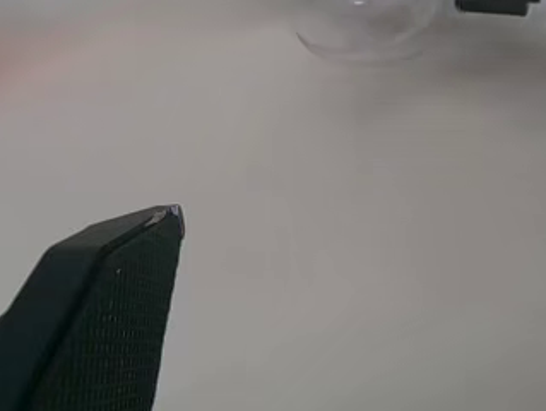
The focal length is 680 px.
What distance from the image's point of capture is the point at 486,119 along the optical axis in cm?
25.0

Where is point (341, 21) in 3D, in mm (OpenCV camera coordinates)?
(31, -82, 293)

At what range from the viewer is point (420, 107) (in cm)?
25.6

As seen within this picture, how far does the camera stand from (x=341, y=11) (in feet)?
0.977

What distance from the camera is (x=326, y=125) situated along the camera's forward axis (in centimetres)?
25.0

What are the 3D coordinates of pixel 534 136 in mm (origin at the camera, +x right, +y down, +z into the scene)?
(99, -26, 242)

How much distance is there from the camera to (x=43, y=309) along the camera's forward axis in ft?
0.238

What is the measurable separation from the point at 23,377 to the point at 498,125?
21.7cm

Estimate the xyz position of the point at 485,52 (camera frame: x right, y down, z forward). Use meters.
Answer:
(0.092, -0.066, 0.277)

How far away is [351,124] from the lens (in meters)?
0.250

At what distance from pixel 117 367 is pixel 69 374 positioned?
0.011 metres

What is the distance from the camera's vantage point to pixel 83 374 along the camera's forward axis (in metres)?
0.072

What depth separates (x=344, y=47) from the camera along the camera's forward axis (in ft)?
0.921

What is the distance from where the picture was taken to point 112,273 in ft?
0.264
